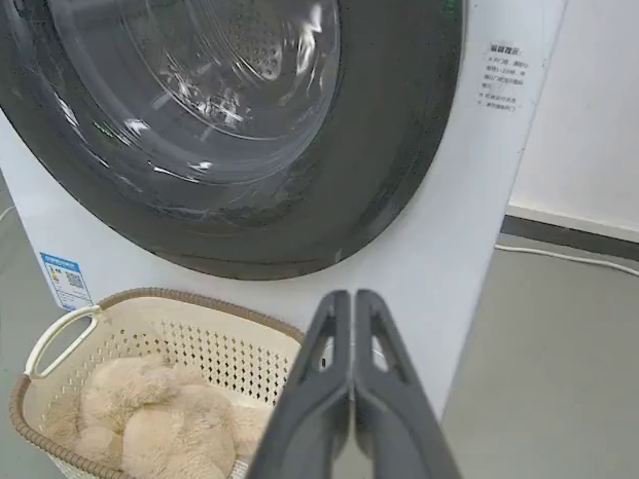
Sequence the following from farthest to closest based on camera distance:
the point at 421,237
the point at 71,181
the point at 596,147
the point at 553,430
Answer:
the point at 596,147, the point at 553,430, the point at 71,181, the point at 421,237

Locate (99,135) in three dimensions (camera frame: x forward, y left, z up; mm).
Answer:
(551, 231, 110)

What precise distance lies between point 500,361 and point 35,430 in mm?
633

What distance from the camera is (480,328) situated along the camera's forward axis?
831mm

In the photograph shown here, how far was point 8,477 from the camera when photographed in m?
0.603

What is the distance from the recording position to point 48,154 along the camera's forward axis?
562 millimetres

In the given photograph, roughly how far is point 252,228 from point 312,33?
0.187 metres

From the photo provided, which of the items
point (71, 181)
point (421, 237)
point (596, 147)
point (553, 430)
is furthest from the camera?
point (596, 147)

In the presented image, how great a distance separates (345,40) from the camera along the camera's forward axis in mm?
387

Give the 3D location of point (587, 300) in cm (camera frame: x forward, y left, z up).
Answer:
(89.1, -48.6, -11.0)

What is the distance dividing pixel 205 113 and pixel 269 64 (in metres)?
0.103

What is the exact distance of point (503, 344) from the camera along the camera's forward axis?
0.801 metres

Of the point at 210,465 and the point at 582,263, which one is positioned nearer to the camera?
the point at 210,465

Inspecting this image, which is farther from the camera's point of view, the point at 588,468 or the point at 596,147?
the point at 596,147

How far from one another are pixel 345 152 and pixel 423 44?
109 millimetres

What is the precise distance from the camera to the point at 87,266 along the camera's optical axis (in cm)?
71.0

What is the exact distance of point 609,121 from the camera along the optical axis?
2.842 ft

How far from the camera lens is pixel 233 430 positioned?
582 mm

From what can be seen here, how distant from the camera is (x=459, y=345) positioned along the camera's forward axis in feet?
1.770

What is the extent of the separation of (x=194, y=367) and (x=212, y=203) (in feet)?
0.928

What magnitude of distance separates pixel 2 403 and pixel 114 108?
1.453 ft

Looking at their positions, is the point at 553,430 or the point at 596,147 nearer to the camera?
the point at 553,430

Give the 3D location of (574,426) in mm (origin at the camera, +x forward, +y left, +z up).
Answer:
(676, -358, -261)
